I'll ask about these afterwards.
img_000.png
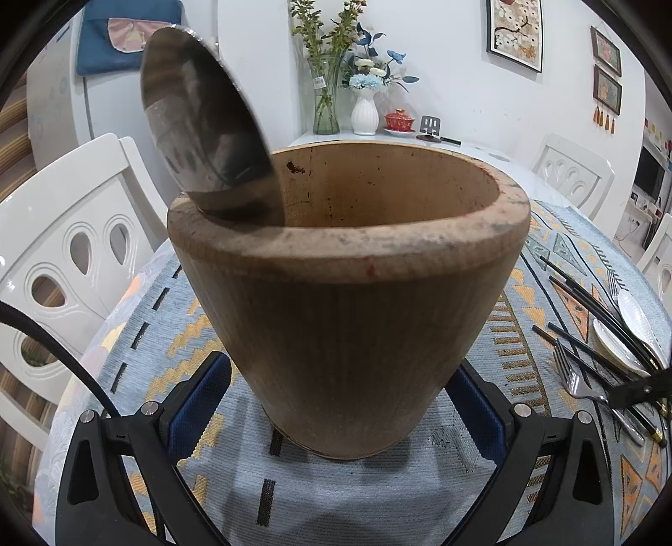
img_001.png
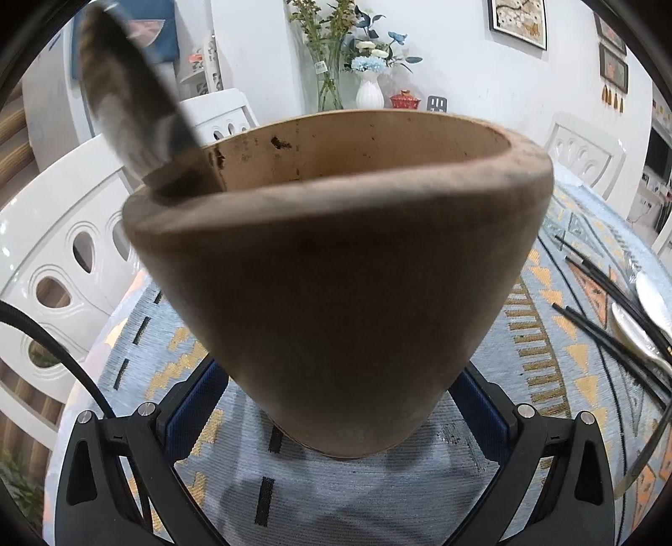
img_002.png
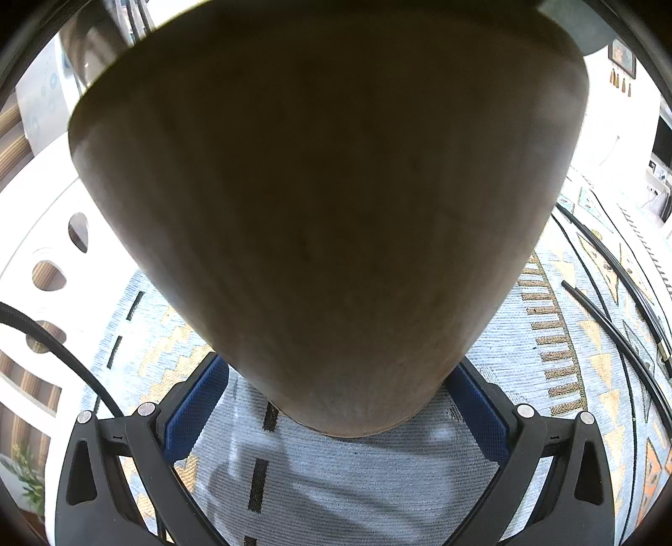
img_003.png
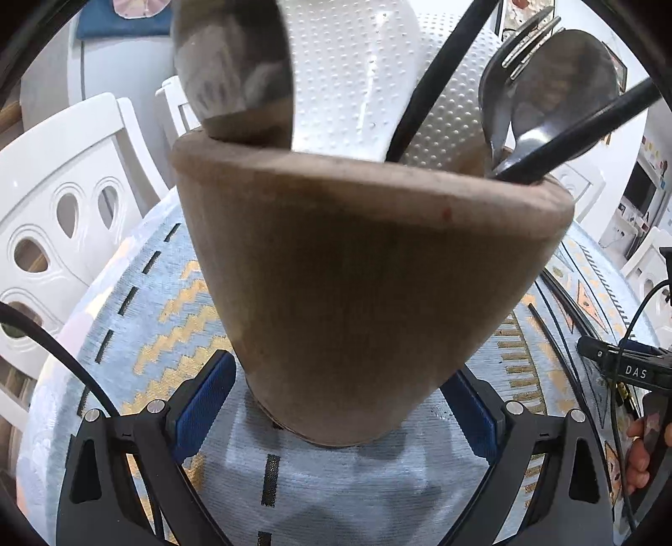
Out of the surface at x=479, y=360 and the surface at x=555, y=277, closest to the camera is the surface at x=479, y=360.
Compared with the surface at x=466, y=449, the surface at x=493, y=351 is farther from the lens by 0.045 metres.
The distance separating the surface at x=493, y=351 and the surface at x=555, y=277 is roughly 0.172 metres.
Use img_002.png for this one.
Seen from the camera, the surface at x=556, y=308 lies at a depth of 0.123 metres.
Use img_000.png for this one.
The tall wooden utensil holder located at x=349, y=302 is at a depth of 0.033 metres.
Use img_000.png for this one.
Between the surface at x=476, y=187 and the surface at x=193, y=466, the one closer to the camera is the surface at x=476, y=187.
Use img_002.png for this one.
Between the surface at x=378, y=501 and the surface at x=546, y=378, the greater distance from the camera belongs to the surface at x=546, y=378.
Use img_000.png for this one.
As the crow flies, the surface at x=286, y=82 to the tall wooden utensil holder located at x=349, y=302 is 0.869 metres.
